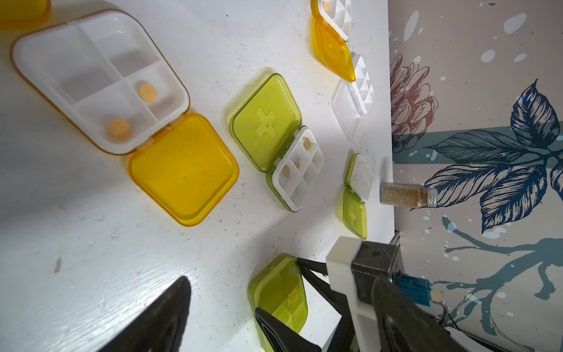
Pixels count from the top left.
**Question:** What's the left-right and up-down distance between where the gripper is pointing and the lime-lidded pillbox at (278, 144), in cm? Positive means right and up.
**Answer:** [-0.2, +0.5]

